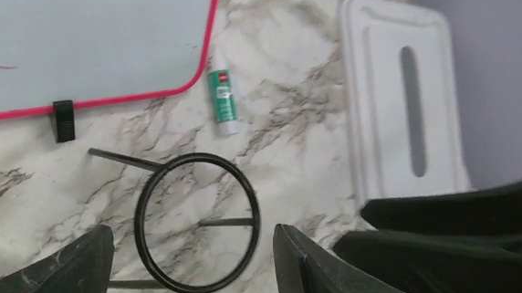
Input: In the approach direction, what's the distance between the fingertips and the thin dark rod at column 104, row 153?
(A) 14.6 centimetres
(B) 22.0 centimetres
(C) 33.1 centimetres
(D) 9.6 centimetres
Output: A
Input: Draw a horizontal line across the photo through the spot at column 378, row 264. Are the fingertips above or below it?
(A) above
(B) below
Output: A
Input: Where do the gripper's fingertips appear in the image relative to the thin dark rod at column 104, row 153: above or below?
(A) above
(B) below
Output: B
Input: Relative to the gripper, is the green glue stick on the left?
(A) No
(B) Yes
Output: A
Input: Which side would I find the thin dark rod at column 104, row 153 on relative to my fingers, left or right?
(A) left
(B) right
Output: A
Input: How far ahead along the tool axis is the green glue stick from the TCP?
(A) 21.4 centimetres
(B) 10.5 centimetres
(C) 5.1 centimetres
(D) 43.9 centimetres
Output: A
